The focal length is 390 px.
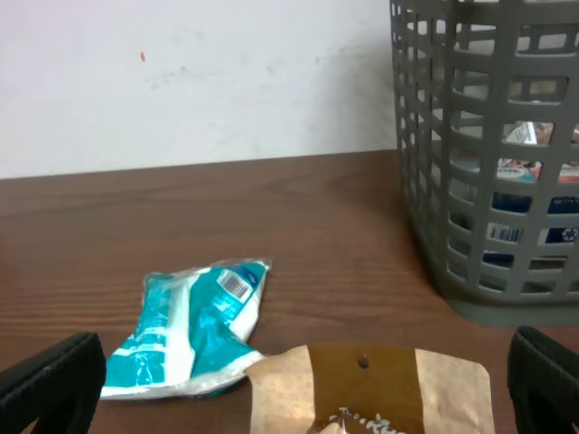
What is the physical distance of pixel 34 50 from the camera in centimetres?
54.5

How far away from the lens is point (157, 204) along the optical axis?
1.717 feet

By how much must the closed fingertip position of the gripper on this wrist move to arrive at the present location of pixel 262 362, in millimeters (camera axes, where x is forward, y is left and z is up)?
(149, 16, -57)

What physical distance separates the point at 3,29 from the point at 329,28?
449 mm

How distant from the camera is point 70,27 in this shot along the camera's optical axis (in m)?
0.531

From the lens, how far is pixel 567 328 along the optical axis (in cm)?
29.4

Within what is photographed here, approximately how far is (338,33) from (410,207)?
11.04 inches

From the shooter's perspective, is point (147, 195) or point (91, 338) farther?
point (147, 195)

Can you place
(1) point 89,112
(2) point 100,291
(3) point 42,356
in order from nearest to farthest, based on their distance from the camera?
(3) point 42,356, (2) point 100,291, (1) point 89,112

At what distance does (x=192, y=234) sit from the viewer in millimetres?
454

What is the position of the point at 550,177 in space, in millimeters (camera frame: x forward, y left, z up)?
(213, -143, 21)

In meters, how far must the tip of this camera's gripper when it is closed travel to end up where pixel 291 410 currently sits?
0.172

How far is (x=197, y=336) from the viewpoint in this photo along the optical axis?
0.901 ft

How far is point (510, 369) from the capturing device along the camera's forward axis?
8.6 centimetres

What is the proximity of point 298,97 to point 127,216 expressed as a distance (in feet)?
0.962

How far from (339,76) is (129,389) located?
47.8 cm

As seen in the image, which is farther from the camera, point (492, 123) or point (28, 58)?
point (28, 58)

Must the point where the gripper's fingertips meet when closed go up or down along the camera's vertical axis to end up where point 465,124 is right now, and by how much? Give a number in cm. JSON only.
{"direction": "up", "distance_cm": 8.9}

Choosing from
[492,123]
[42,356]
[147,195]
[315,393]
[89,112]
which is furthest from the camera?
[89,112]

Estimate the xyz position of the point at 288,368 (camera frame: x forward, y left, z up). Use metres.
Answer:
(0.239, 0.000, -0.093)

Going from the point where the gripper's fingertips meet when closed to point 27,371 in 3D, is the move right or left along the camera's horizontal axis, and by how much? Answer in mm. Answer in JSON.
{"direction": "left", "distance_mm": 49}

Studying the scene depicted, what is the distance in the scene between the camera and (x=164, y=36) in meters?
0.537

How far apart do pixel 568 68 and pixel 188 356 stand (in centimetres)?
26.6

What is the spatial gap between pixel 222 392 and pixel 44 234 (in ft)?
1.130

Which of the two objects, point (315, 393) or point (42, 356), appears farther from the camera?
point (315, 393)

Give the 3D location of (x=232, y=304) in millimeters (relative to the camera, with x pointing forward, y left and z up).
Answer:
(309, 45, -69)

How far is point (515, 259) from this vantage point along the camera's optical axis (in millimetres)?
252
